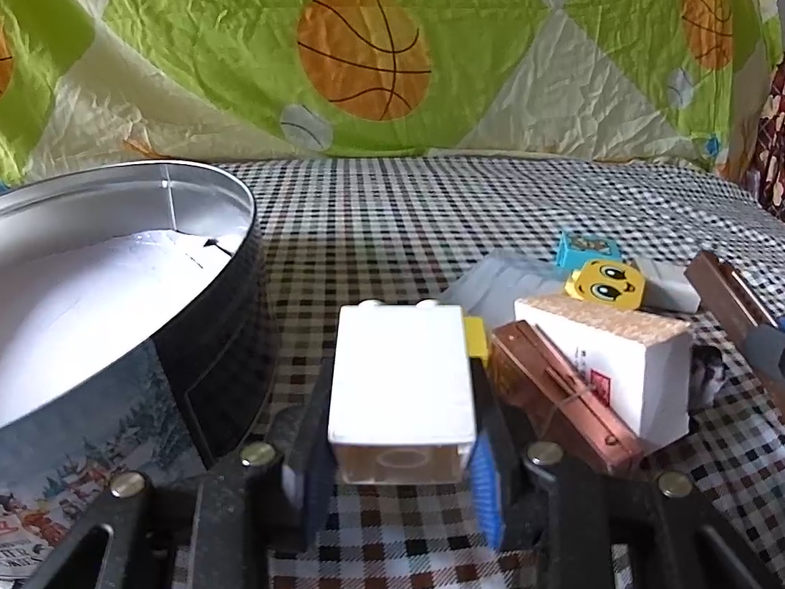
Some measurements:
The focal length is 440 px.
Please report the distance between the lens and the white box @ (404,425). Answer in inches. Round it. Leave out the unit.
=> 3
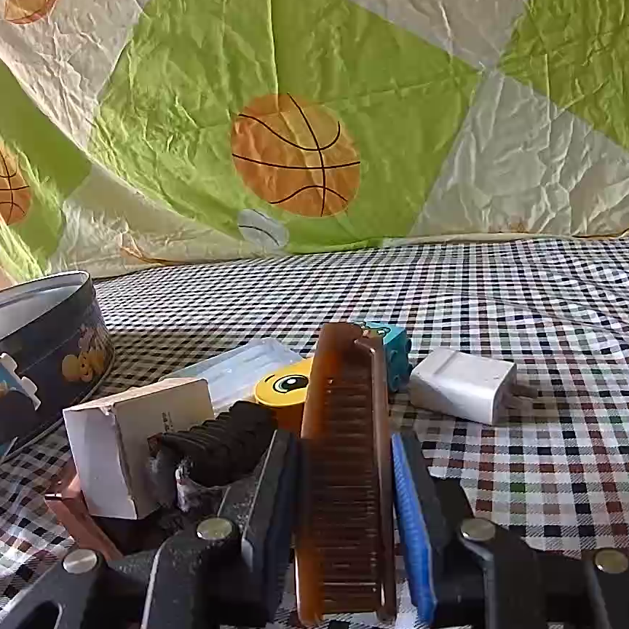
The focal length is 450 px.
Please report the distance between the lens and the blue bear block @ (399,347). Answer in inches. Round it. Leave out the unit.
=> 10
